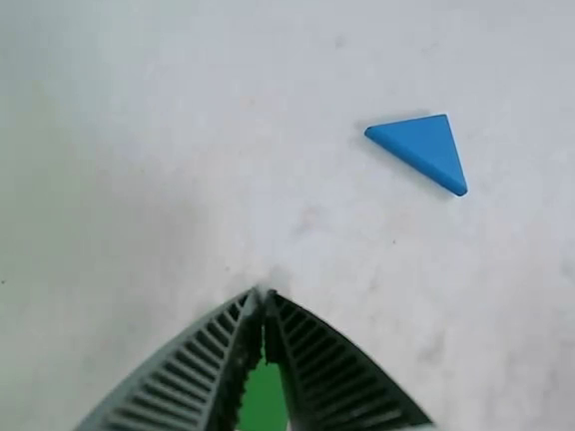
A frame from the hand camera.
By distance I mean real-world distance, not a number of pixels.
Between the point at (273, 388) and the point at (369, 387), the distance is 7.1 centimetres.
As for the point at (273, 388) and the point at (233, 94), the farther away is the point at (233, 94).
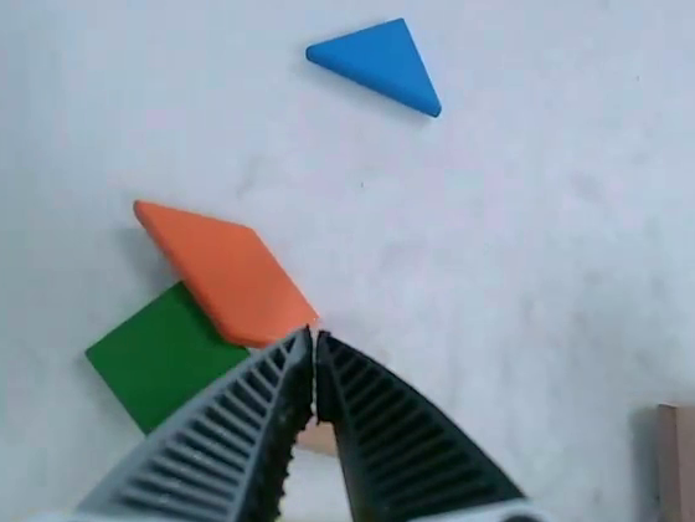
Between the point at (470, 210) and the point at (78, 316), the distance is 12.3 centimetres.
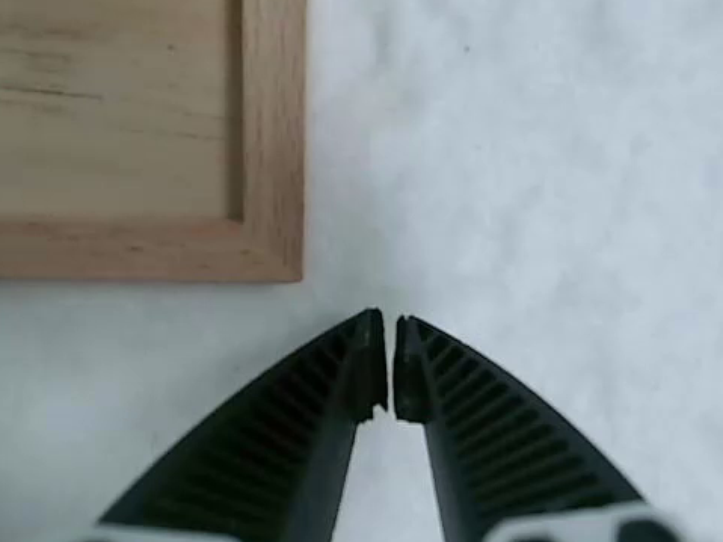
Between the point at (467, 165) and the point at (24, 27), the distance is 7.7 centimetres.
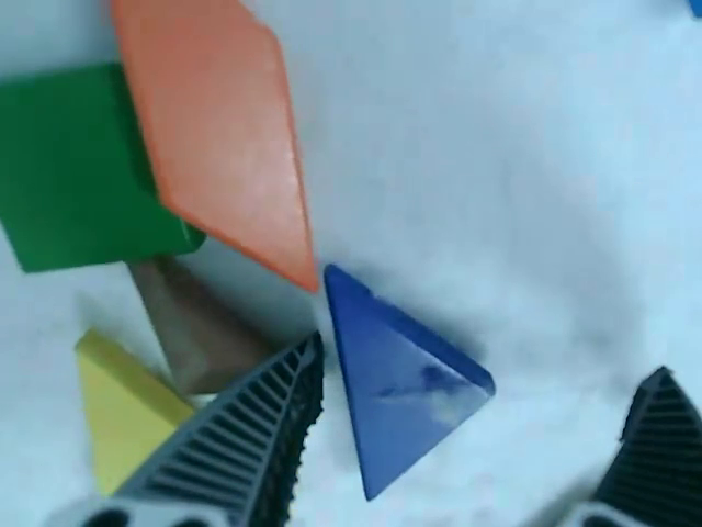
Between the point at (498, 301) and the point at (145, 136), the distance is 7.7 centimetres.
